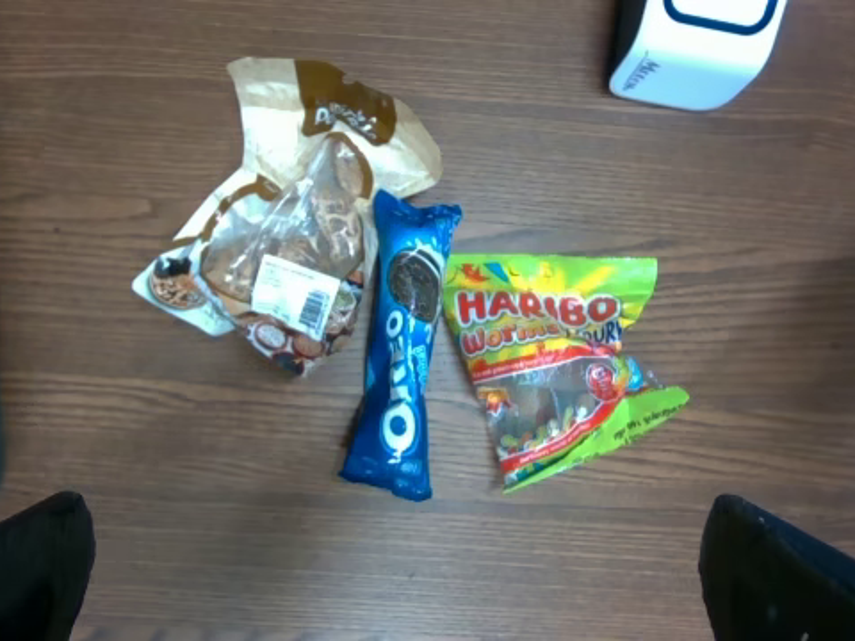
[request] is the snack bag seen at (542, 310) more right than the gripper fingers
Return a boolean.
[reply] True
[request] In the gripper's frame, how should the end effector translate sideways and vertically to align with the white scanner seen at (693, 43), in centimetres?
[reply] right by 20, up by 7
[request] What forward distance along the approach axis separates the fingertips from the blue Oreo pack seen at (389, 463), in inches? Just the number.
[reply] 8
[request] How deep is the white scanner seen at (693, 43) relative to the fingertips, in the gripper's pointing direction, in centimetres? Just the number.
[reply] 34
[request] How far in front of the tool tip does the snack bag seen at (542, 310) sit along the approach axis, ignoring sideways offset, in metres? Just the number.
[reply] 0.28
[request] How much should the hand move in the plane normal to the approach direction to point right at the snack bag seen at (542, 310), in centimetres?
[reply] right by 10, down by 9
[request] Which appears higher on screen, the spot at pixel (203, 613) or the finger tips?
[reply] The finger tips
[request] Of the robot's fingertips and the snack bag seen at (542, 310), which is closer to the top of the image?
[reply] The snack bag seen at (542, 310)
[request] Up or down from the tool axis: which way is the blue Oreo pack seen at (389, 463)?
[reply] down
